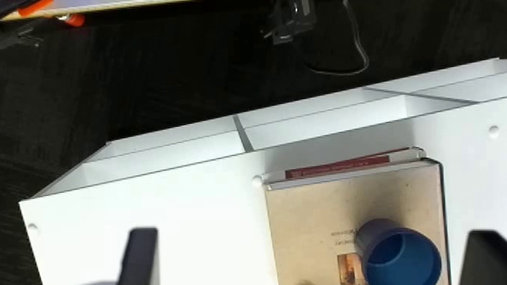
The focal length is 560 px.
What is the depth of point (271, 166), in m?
0.713
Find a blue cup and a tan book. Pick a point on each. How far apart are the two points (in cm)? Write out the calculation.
Blue cup: pixel (399, 253), depth ~ 62.7 cm
Tan book: pixel (317, 210), depth ~ 62.6 cm
Difference in the image plane ~ 10.3 cm
Depth difference = 62.7 - 62.6 = 0.1 cm
Distance = sqrt(difference in the image plane**2 + depth difference**2) = sqrt(10.3**2 + 0.1**2) = 10.3 cm
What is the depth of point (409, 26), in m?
1.271
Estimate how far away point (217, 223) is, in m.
0.731
